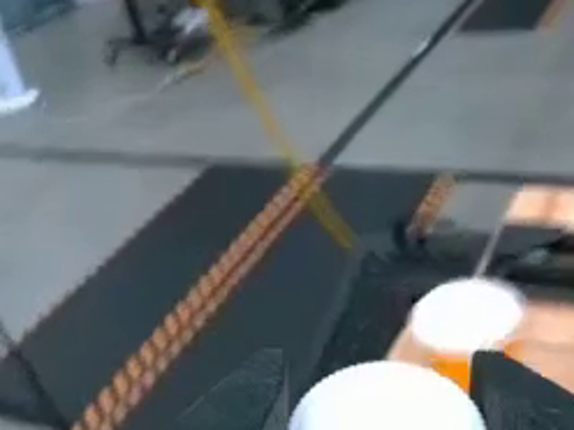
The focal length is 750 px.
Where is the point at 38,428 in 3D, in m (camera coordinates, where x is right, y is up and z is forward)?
(-0.634, -0.547, 1.891)

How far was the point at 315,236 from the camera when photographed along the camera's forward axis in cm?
244.2

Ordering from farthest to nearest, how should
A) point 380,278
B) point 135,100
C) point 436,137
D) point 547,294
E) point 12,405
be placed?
point 135,100, point 436,137, point 12,405, point 380,278, point 547,294

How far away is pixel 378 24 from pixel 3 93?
2.122 m

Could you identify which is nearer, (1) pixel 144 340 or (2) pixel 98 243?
(1) pixel 144 340

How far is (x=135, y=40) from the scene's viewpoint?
4462 mm

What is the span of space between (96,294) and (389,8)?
2829 millimetres

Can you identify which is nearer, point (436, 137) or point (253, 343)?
point (253, 343)

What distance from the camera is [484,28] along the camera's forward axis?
385.3cm

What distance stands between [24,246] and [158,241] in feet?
1.786

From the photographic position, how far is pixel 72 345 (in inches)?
85.58

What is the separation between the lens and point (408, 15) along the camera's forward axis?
168.28 inches

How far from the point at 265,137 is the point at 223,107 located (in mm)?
488

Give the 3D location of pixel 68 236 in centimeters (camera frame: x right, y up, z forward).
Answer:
(-80.4, -8.4, 278.0)

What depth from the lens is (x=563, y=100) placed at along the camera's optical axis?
299.0cm

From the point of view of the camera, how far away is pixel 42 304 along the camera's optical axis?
2409mm

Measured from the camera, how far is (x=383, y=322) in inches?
43.05

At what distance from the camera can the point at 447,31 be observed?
391.9 centimetres

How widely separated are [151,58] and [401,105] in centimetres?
185.8

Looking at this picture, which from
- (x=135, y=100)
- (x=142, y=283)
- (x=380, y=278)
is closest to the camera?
(x=380, y=278)

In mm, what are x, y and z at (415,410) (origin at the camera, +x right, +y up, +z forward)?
(16, -25, 93)

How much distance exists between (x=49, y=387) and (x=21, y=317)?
400mm
